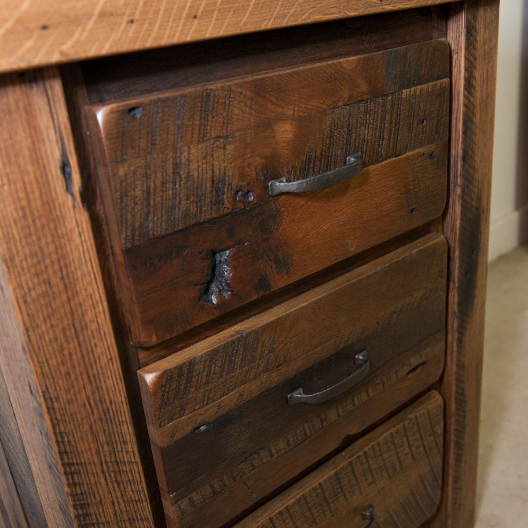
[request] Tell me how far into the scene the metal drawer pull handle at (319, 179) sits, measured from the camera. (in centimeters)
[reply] 106.1
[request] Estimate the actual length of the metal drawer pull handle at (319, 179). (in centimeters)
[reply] 10.8
